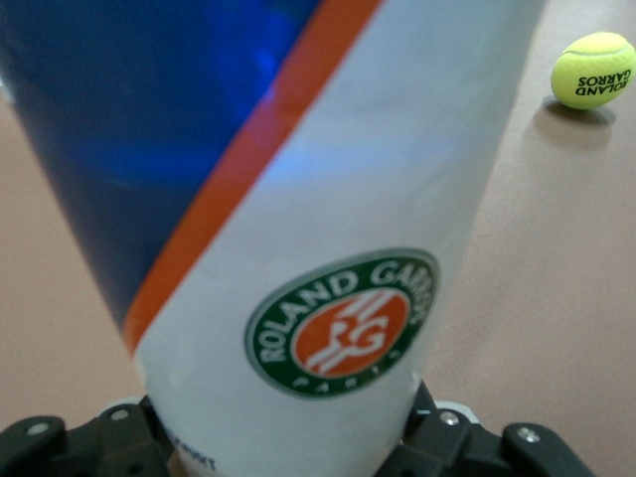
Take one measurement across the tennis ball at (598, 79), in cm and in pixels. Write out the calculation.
Actual span: about 6.5 cm
Endpoints: (578, 39), (609, 101)
Apparent span = sqrt((609 - 578)^2 + (101 - 39)^2) = 69 px
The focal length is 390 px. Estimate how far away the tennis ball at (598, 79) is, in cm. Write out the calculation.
Depth = focal length * actual span / apparent span = 390 * 6.5 / 69 = 36.7 cm
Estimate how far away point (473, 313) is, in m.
0.204
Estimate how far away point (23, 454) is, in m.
0.092
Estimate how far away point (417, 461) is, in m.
0.086
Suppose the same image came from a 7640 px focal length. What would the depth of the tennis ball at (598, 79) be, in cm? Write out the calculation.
Depth = focal length * actual span / apparent span = 7640 * 6.5 / 69 = 719.7 cm
